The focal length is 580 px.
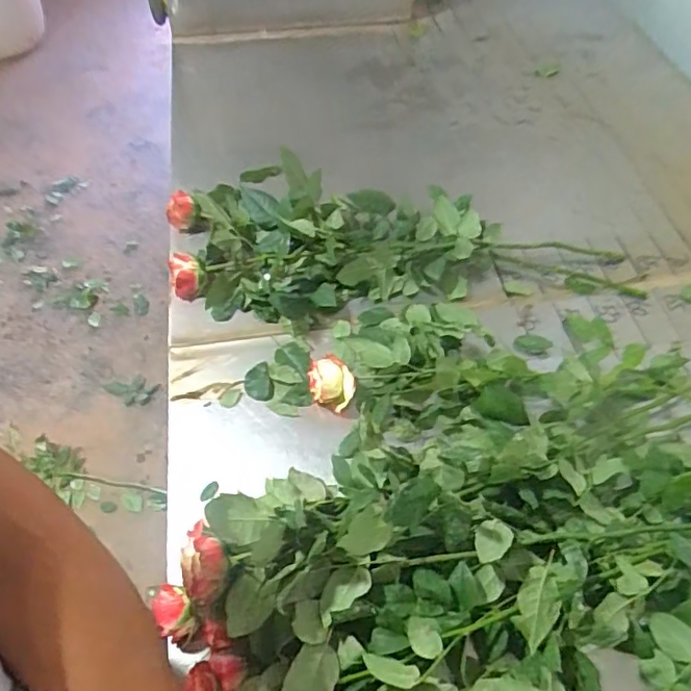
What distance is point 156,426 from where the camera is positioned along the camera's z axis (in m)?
1.439

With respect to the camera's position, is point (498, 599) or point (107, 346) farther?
point (107, 346)

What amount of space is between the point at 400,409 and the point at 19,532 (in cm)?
42.2

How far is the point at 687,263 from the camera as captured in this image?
0.813 metres

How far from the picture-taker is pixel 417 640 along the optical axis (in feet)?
1.595

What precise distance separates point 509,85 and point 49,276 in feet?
4.342

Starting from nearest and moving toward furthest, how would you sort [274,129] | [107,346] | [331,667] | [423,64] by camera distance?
[331,667]
[423,64]
[274,129]
[107,346]

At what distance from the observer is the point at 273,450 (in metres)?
0.655

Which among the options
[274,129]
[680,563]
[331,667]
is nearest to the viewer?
[331,667]

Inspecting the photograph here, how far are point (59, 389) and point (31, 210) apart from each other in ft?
2.093

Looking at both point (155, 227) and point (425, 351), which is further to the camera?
point (155, 227)

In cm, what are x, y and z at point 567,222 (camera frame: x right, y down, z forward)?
(32.0, -17.8, 84.2)

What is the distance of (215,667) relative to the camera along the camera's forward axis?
485mm

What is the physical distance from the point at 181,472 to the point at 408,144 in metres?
0.721

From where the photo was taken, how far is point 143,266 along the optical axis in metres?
1.786

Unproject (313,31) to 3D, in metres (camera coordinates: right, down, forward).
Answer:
(-0.058, -0.577, 1.074)

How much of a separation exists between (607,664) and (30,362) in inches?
58.65

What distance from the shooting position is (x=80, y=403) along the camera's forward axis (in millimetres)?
1482

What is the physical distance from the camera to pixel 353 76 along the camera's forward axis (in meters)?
1.166

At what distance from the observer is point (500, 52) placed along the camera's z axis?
3.730ft

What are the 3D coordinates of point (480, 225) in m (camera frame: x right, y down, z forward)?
(0.186, -0.166, 0.807)

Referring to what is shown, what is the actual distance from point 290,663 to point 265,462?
0.226 meters

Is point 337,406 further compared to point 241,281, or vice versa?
point 241,281
